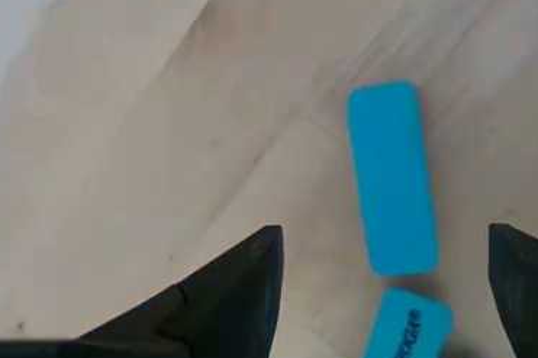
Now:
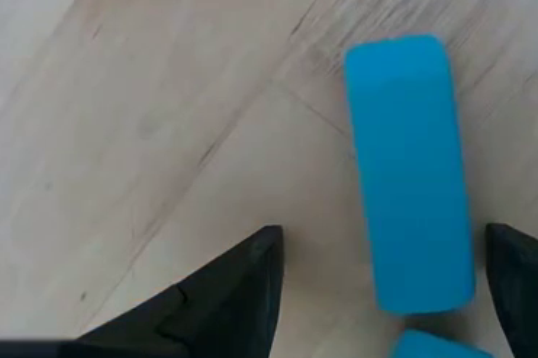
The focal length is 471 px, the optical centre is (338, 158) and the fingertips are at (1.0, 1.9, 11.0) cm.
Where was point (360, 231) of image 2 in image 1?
[357, 217]
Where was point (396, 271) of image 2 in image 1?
[379, 245]
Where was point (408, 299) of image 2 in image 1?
[392, 265]
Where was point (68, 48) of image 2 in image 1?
[165, 90]
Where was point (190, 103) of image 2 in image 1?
[244, 128]
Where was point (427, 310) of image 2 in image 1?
[405, 273]
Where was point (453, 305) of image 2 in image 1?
[423, 269]
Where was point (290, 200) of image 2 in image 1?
[309, 195]
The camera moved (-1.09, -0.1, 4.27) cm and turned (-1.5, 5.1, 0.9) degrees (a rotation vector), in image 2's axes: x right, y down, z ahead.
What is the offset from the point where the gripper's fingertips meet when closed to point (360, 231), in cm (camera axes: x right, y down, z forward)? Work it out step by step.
Same point in image 1: (357, 217)
Lens distortion: small
With the camera's turn undone = (357, 217) rotated by (1.5, -5.1, -0.9) degrees = (316, 205)
Disparity in x = 316 − 360 = -44 px
Pixels from centre = 316 − 338 = -22 px
Depth = (focal length × move right − pixels from centre × move ahead) ÷ disparity = (471 × (-1.09) − (-22) × 4.27) ÷ (-44) = (-513.39 − (-93.94)) ÷ (-44) = -419.45 ÷ (-44) = 9.5 cm
Right of the camera = (x − centre x) × depth ÷ focal length = (360 − 338) × 9.5 ÷ 471 = 0.4 cm
Down from the camera = (y − centre y) × depth ÷ focal length = (231 − 158) × 9.5 ÷ 471 = 1.5 cm
Offset = (right, down, depth) − fingertips = (0.4, 1.5, 9.5) − (1.0, 1.9, 11.0) = (-0.6, -0.4, -1.5) cm
Between the fingers? yes
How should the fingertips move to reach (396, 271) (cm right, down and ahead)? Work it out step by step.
Same point in image 1: (379, 245)
Lens distortion: small
With the camera's turn undone = (379, 245) rotated by (1.5, -5.1, -0.9) degrees = (338, 232)
Disparity in x = 338 − 396 = -58 px
Pixels from centre = 338 − 338 = 0 px
Depth = (focal length × move right − pixels from centre × move ahead) ÷ disparity = (471 × (-1.09) − 0 × 4.27) ÷ (-58) = (-513.39 − 0) ÷ (-58) = -513.39 ÷ (-58) = 8.9 cm
Right of the camera = (x − centre x) × depth ÷ focal length = (396 − 338) × 8.9 ÷ 471 = 1.1 cm
Down from the camera = (y − centre y) × depth ÷ focal length = (271 − 158) × 8.9 ÷ 471 = 2.1 cm
Offset = (right, down, depth) − fingertips = (1.1, 2.1, 8.9) − (1.0, 1.9, 11.0) = (0.1, 0.2, -2.1) cm
Between the fingers? yes
